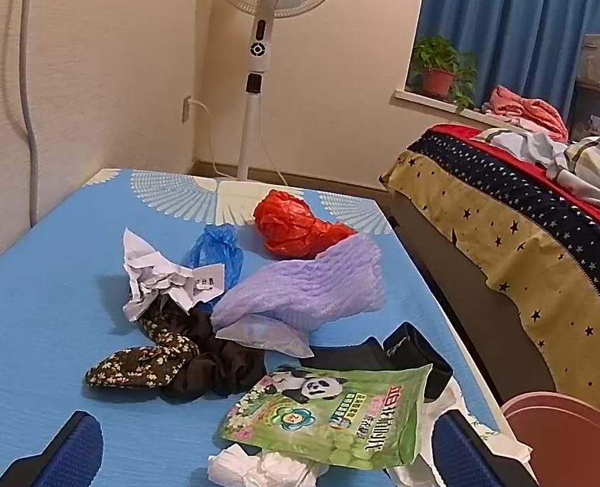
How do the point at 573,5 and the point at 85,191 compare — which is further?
the point at 573,5

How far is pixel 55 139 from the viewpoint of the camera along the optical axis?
0.460 m

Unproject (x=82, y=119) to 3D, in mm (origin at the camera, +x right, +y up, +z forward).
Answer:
(-303, 186, 537)

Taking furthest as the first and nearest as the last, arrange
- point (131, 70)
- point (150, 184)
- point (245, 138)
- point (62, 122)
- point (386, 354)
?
point (245, 138)
point (131, 70)
point (150, 184)
point (62, 122)
point (386, 354)

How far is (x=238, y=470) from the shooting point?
0.196 m

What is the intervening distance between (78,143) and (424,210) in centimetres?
84.9

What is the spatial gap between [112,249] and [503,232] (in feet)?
2.116

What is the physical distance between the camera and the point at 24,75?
1.103 ft

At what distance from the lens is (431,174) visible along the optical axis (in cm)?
111.3

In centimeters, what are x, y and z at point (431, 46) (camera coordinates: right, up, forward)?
(60.3, 91.0, 174.8)

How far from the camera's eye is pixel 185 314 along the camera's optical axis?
0.314 m

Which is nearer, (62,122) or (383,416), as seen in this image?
(383,416)

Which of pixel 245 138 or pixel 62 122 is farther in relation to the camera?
pixel 245 138

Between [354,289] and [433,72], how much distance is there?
178.4 centimetres

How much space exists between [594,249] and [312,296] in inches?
16.87

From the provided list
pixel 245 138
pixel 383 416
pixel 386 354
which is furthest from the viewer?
pixel 245 138

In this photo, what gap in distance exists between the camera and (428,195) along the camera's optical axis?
3.584 ft

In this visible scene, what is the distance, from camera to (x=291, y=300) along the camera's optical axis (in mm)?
321

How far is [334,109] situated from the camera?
1626mm

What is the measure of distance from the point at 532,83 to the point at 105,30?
2.424 meters

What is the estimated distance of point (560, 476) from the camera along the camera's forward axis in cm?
38.5

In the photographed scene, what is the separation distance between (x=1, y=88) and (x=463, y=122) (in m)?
1.710

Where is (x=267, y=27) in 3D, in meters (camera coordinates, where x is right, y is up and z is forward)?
(-0.095, 0.716, 1.278)
